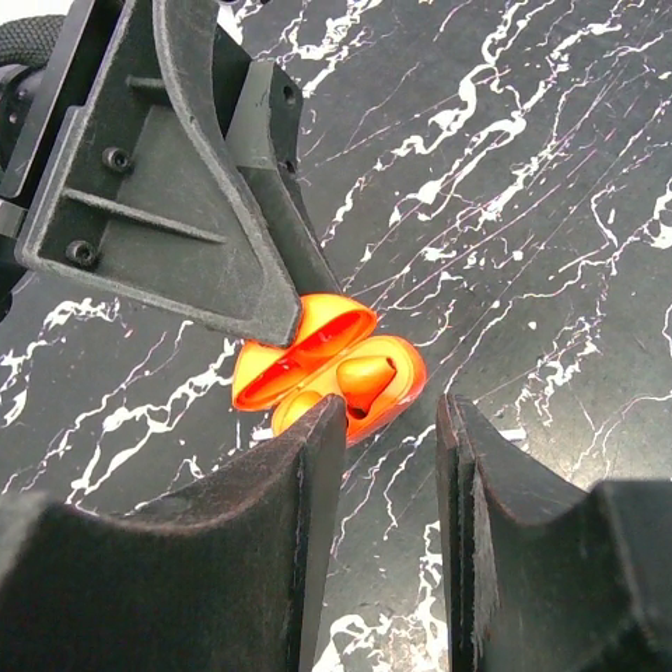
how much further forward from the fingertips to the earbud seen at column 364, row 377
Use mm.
6 mm
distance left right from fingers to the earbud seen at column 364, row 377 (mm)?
Left: 7 mm
